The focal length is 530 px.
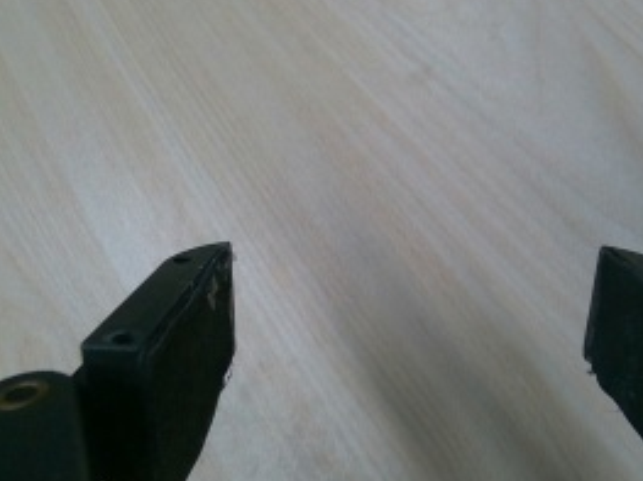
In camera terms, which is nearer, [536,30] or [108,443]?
[108,443]

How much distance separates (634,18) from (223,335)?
0.14 m

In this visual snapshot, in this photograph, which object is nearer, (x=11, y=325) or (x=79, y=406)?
(x=79, y=406)

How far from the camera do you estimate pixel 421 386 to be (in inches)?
5.32

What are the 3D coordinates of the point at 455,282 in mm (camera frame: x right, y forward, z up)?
(36, 139, -11)

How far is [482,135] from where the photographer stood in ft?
0.48

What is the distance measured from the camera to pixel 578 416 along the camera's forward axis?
4.92 inches

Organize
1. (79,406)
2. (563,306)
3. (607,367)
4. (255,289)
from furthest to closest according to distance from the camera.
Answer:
(255,289), (563,306), (607,367), (79,406)

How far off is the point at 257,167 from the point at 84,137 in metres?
0.06

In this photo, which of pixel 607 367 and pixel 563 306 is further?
pixel 563 306

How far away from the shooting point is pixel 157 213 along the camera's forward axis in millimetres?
164

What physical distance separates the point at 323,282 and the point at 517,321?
5.2 cm

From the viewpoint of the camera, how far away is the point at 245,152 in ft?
0.53

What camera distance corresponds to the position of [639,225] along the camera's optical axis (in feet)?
0.43

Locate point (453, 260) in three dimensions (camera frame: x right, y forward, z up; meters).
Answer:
(0.036, 0.140, -0.005)

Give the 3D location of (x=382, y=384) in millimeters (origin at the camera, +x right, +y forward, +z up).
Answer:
(16, 138, -38)

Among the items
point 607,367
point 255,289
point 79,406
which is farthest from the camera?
point 255,289

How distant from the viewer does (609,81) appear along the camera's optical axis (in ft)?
0.46

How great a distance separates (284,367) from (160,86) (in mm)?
99

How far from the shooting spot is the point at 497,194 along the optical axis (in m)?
0.14

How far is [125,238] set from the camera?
0.17 m

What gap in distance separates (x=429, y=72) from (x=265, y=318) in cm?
8.6

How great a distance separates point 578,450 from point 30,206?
17.5cm
